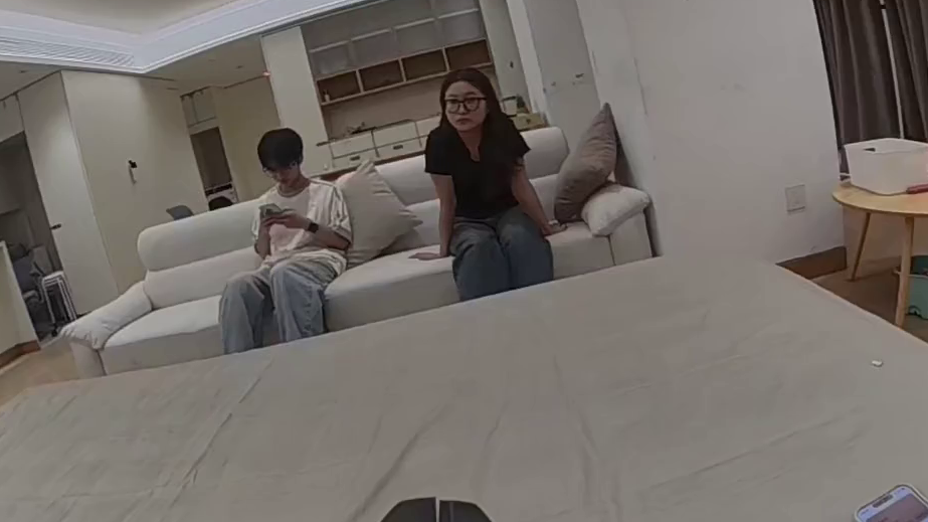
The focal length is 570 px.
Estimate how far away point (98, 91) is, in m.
5.01
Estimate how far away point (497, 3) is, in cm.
543.9
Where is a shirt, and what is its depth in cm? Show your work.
Location: (481, 183)
Edges: (425, 168), (512, 175)
Apparent span = sqrt((512 - 425)^2 + (175 - 168)^2) = 87 px
True span ≈ 33.9 cm
Depth = focal length * true span / apparent span = 570 * 33.9 / 87 = 222.1 cm
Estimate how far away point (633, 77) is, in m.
1.87
